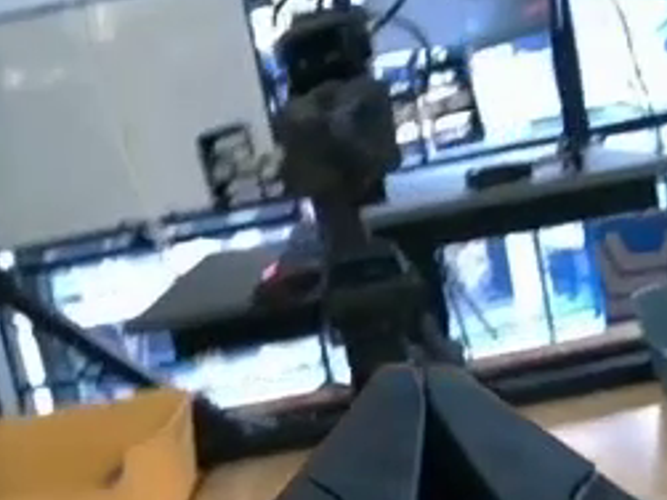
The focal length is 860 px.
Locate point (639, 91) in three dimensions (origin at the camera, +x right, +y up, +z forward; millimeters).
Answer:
(1282, 663, 3613)

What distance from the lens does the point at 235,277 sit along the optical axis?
132.5 centimetres

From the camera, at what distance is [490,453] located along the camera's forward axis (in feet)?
0.26

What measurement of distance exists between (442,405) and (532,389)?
2.285 feet

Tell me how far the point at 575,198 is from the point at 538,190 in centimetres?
5.1

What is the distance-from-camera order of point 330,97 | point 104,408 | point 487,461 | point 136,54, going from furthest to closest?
point 136,54 > point 104,408 > point 330,97 > point 487,461

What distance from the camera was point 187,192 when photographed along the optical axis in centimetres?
336.5

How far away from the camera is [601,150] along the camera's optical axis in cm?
126.1

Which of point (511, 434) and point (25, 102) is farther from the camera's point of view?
point (25, 102)

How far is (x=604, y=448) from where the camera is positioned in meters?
0.64

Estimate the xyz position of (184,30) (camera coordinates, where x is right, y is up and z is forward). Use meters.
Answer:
(-0.559, 0.827, 3.277)

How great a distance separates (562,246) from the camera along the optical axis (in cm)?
354.3

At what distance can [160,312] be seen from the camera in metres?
1.22

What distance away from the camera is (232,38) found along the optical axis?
10.711ft

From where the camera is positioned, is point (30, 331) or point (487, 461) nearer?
point (487, 461)

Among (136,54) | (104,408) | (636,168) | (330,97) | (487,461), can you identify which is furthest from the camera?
(136,54)

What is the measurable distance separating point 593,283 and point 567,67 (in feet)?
7.06

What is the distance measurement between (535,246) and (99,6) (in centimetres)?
196.1

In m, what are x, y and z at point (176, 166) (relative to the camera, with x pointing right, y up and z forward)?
(-0.603, 0.323, 3.356)

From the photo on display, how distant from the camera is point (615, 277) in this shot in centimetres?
353.0

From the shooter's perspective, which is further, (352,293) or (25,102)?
(25,102)

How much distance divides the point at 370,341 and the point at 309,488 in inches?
27.26

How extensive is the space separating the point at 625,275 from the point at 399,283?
3016mm
